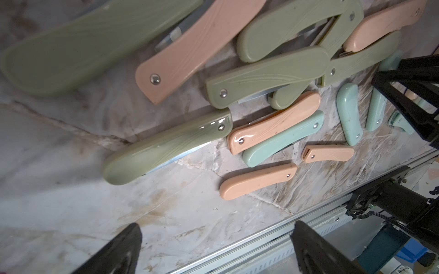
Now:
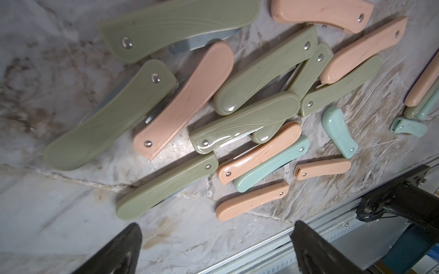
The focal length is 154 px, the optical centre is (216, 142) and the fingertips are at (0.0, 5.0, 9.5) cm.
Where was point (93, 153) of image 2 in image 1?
[80, 75]
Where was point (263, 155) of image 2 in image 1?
[280, 124]
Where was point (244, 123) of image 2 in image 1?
[270, 75]
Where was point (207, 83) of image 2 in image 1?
[238, 9]
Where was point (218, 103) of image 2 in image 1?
[245, 44]
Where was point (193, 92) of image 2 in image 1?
[220, 18]
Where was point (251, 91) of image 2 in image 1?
[281, 37]
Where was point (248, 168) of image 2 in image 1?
[262, 138]
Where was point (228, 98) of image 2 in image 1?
[257, 40]
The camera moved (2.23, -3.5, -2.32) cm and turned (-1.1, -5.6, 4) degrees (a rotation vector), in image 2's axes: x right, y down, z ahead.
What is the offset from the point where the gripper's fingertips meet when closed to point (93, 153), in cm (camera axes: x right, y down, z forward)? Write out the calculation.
Same point in image 1: (80, 75)
Lens distortion: small
Without the rotation = (80, 75) rotated by (1.1, 5.6, -4) degrees = (100, 85)
Shift in y = 85 - 153 = -68 px
Pixels from centre = 85 - 142 = -57 px
Depth = (focal length * move down - pixels from centre * move ahead) / shift = (154 * (-3.5) - (-57) * (-2.32)) / (-68) = (-539 - 132.24) / (-68) = -671.24 / (-68) = 9.9 cm
Right of the camera = (x - centre x) * depth / focal length = (93 - 216) * 9.9 / 154 = -7.9 cm
Down from the camera = (y - centre y) * depth / focal length = (153 - 142) * 9.9 / 154 = 0.7 cm
Offset = (right, down, depth) - fingertips = (-7.9, 0.7, 9.9) - (0.0, 5.0, 9.5) = (-7.9, -4.3, 0.4) cm
Would the fingertips close on that exact spot? no
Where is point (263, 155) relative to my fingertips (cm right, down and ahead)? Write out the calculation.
Same point in image 1: (280, 124)
Lens distortion: small
Without the rotation = (280, 124) rotated by (1.1, 5.6, -4) degrees = (297, 115)
Shift in y = 115 - 155 = -40 px
Pixels from centre = 115 - 142 = -27 px
Depth = (focal length * move down - pixels from centre * move ahead) / shift = (154 * (-3.5) - (-27) * (-2.32)) / (-40) = (-539 - 62.64) / (-40) = -601.64 / (-40) = 15.0 cm
Right of the camera = (x - centre x) * depth / focal length = (263 - 216) * 15.0 / 154 = 4.6 cm
Down from the camera = (y - centre y) * depth / focal length = (155 - 142) * 15.0 / 154 = 1.3 cm
Offset = (right, down, depth) - fingertips = (4.6, 1.3, 15.0) - (0.0, 5.0, 9.5) = (4.6, -3.7, 5.5) cm
Would the fingertips close on that exact spot? no
